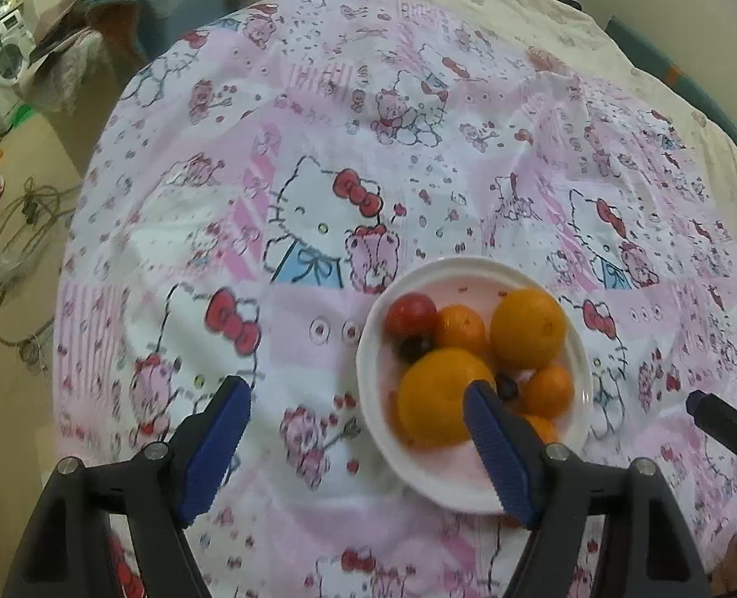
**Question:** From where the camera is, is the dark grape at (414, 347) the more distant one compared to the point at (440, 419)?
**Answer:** yes

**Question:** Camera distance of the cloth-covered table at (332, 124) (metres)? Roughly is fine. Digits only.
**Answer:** 0.32

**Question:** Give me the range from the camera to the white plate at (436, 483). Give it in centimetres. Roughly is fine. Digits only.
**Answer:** 19

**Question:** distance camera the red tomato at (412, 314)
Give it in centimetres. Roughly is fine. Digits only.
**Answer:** 22

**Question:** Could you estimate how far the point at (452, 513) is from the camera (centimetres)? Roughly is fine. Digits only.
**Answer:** 20

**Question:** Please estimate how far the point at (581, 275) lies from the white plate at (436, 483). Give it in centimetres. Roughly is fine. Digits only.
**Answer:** 25

